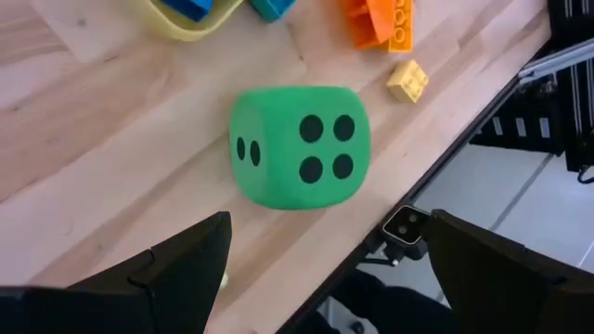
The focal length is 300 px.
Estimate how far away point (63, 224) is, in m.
0.194
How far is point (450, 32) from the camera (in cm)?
35.4
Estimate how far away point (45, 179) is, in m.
0.185
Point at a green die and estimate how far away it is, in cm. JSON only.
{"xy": [300, 140], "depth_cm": 18.1}
